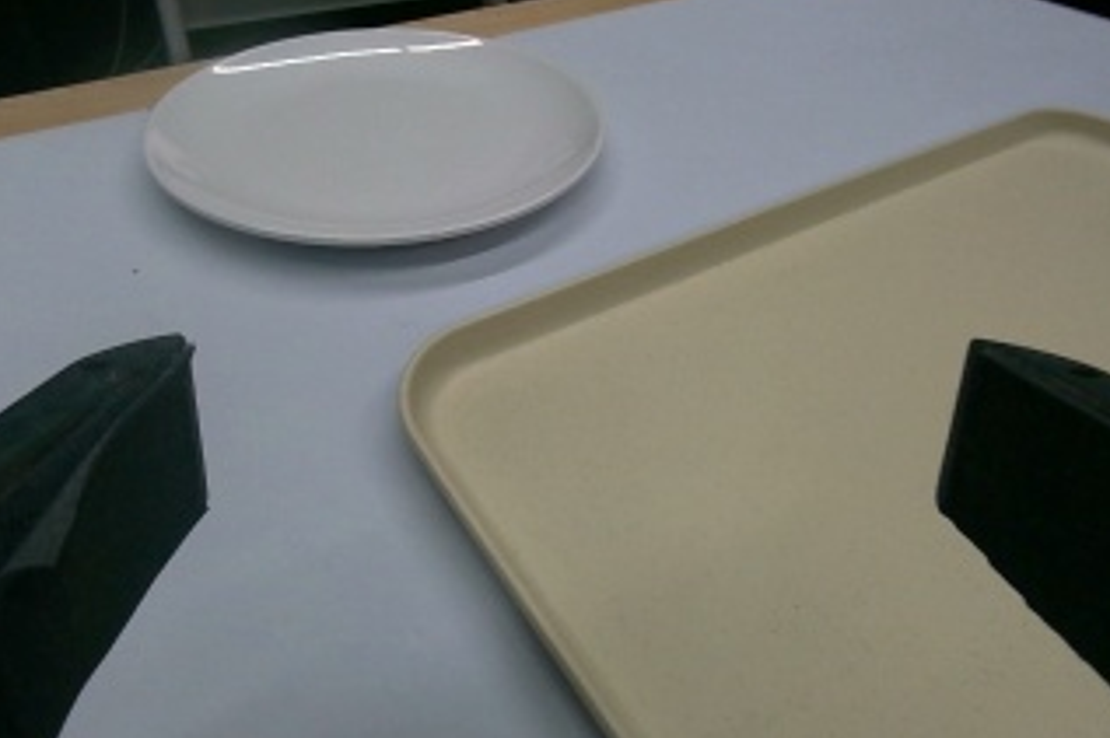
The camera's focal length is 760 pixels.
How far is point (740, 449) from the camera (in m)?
0.22
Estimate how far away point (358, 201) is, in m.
0.31
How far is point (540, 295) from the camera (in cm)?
25.2
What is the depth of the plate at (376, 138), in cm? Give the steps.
Actual size ≈ 20.0 cm
Edges: (145, 136), (600, 136)
Size in pixels = 600 - 145 = 455 px
Depth = focal length · actual size / size in pixels = 760 · 20.0 / 455 = 33.4 cm
